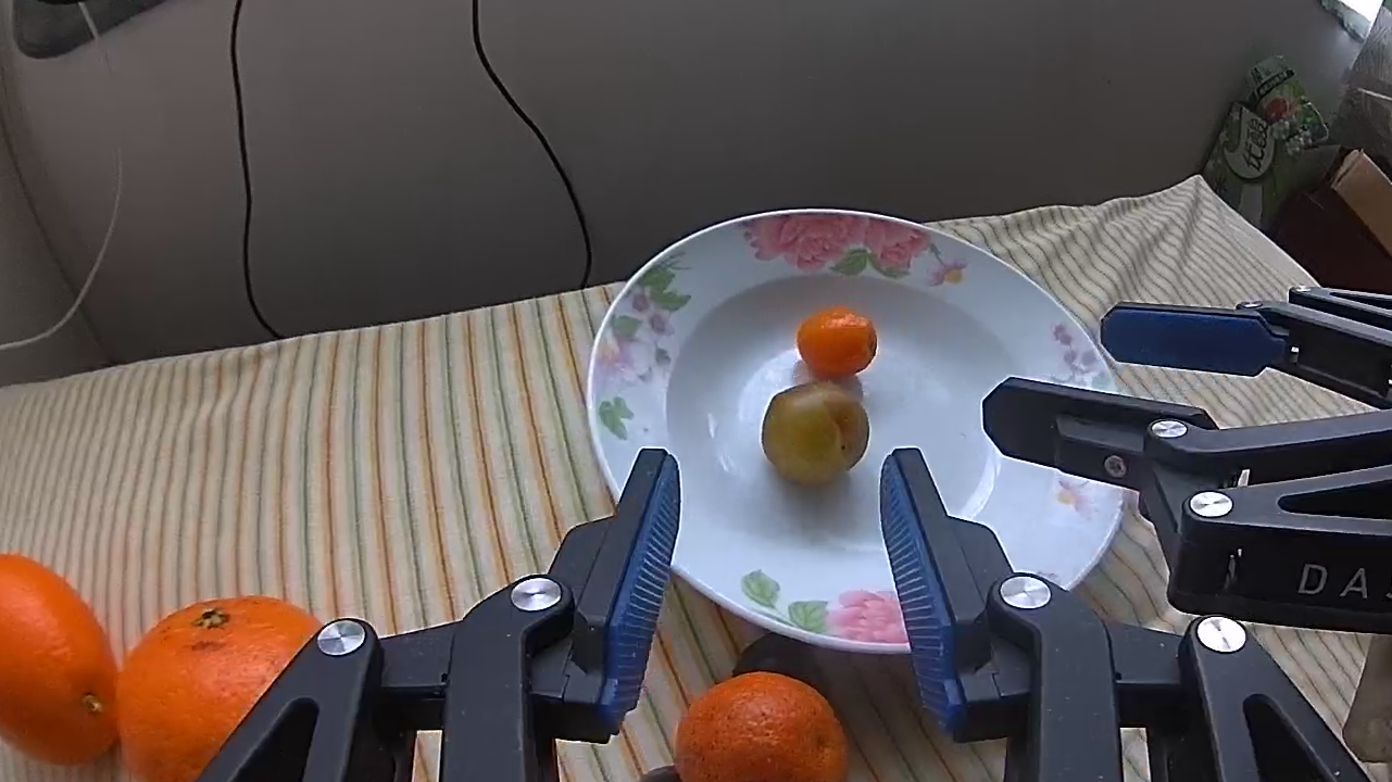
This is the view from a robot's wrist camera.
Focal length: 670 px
> Which way, left or right, should the white floral plate at (933, 269) be pushed, as seen from the camera, to bring it to the middle of the picture?
Left.
> If the hand sits mid-frame, which side of it, left or right, has more room to spare because of the white floral plate at (933, 269)?
Left.
